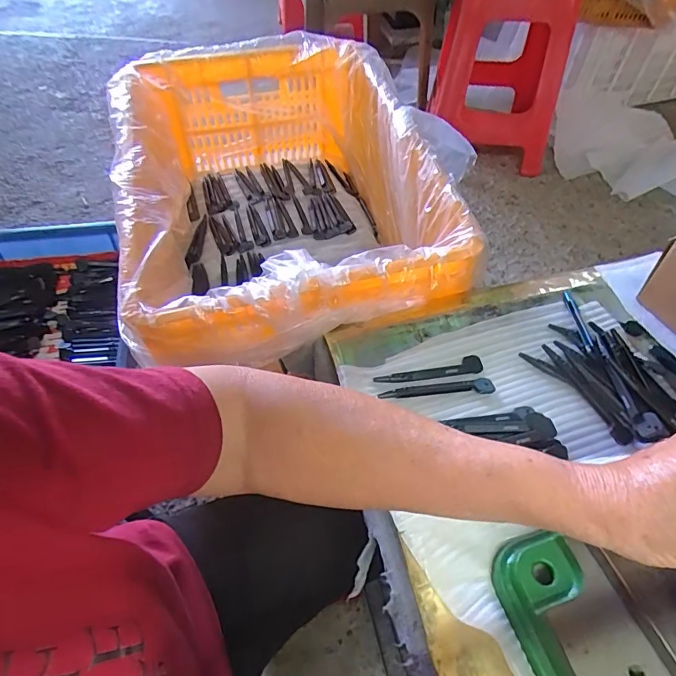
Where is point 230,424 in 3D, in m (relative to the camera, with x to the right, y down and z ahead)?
(-0.061, 0.048, 0.269)

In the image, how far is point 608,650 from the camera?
262mm

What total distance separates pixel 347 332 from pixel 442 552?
0.678 ft

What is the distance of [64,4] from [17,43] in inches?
11.53

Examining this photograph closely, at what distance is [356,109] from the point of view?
2.298 feet

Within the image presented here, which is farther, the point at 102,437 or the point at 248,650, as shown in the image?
the point at 248,650

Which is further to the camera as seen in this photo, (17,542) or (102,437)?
(102,437)

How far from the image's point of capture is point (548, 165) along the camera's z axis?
1.392 metres

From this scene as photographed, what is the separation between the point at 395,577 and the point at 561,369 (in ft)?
0.730

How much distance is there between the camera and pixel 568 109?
4.759 ft

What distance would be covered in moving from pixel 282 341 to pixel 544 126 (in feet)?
3.864

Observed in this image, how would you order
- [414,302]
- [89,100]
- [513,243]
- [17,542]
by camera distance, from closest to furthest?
[17,542] → [414,302] → [513,243] → [89,100]

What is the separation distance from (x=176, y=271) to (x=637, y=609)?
0.493 meters

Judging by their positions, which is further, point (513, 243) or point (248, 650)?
point (513, 243)

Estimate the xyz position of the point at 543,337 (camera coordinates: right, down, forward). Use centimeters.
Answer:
(18.9, -0.1, 43.8)

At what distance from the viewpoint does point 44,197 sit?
1.255 m

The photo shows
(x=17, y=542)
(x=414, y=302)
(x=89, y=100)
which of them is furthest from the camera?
(x=89, y=100)

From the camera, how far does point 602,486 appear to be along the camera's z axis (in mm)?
241

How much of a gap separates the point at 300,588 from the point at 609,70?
5.271 feet

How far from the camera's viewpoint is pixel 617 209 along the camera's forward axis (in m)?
1.293

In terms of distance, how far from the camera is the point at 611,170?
4.590ft

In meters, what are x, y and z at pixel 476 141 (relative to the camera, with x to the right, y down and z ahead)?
(0.393, -0.558, 1.355)

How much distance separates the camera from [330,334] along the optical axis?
444mm
